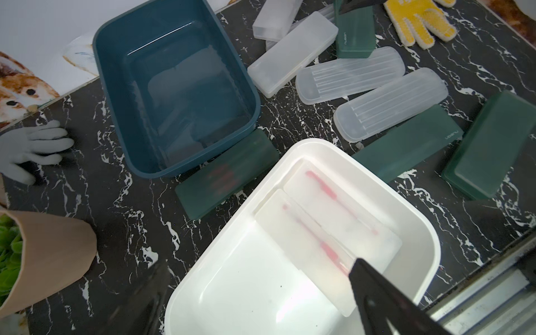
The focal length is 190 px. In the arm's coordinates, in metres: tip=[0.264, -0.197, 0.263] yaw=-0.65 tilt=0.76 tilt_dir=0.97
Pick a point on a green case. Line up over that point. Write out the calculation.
Green case: at (419, 137)
Going straight down, the gripper lands at: (269, 237)
Offset right in the image ≈ 0.274 m
Offset up in the image ≈ 0.157 m
Image right, in the arm's axes = (cos(yaw), sin(yaw)) = (cos(-0.65), sin(-0.65)) = (0.796, -0.605)
Image up, in the arm's axes = (-sin(yaw), cos(yaw)) = (0.605, 0.796)
Move = offset right × image right + offset up × image up = 0.274 × (0.796, -0.605) + 0.157 × (0.605, 0.796) = (0.313, -0.041) m
New position = tip + move = (0.264, -0.197) + (0.313, -0.041) = (0.577, -0.238) m
Length of the move = √(0.313² + (-0.041)²) = 0.316 m
Lined up before the move (within 0.02 m)? 0.316 ≥ 0.02, so no
